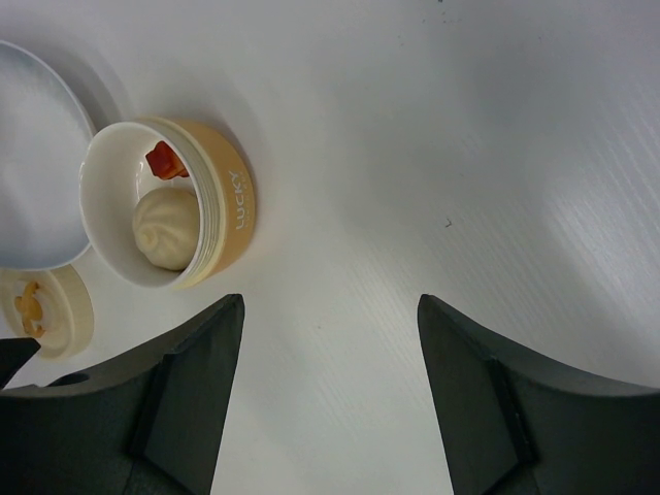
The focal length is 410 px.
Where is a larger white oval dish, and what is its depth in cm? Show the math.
Location: (46, 131)
Edge pixels: (46, 65), (46, 268)
Apparent size = 268 - 65 = 203 px
Actual size: about 16.6 cm
Distance from the camera = focal length * actual size / apparent size = 410 * 16.6 / 203 = 33.5 cm
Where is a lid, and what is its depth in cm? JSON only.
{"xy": [46, 304], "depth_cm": 38.5}
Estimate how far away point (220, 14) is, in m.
0.263
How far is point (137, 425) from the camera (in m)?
0.071
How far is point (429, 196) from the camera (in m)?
0.239
